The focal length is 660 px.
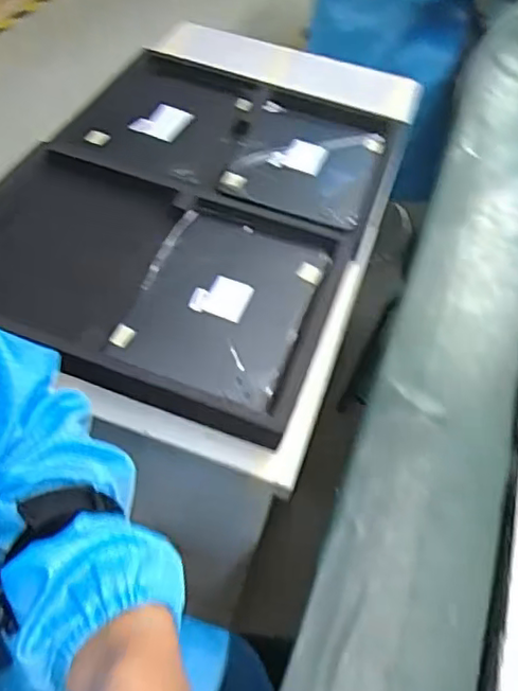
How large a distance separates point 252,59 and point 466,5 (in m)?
0.403

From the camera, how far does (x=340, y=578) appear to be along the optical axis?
0.453 metres

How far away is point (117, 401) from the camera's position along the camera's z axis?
25.24 inches

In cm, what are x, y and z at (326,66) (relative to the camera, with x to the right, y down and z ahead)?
(11.2, -46.2, 107.5)

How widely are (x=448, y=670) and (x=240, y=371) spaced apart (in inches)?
12.67

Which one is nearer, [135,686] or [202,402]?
[135,686]

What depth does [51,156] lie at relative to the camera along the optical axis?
2.616 feet

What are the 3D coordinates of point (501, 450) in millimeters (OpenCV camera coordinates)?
(183, 79, 513)

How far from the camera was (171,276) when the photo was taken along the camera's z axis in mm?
717

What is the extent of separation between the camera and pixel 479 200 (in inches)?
28.28

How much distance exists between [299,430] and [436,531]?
19.4 centimetres

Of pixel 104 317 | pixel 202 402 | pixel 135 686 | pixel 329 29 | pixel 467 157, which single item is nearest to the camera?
pixel 135 686

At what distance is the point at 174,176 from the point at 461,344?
0.419 meters

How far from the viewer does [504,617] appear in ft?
1.370

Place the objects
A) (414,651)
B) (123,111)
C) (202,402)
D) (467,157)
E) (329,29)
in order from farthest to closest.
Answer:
(329,29), (123,111), (467,157), (202,402), (414,651)

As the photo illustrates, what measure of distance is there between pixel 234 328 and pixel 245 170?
254 millimetres

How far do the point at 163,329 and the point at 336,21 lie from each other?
2.920ft

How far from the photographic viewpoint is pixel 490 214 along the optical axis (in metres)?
0.703

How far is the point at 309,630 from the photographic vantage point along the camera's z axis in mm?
431

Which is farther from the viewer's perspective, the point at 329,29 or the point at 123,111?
the point at 329,29

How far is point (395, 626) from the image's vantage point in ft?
1.421

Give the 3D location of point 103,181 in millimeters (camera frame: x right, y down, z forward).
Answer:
(-191, -201, 793)

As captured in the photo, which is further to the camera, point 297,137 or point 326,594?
point 297,137
